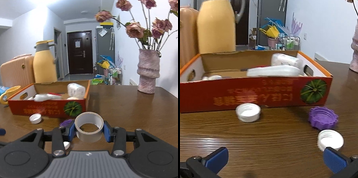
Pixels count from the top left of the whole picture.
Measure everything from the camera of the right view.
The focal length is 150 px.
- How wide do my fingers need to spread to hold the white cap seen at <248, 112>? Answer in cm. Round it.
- approx. 4 cm
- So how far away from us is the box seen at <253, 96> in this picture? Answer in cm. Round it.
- approx. 28 cm
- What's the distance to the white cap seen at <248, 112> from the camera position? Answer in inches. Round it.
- approx. 11 in
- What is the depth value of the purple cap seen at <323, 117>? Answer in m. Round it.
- approx. 0.26 m
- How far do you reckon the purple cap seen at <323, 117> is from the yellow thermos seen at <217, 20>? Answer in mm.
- approx. 427 mm
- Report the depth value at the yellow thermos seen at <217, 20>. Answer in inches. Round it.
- approx. 15 in
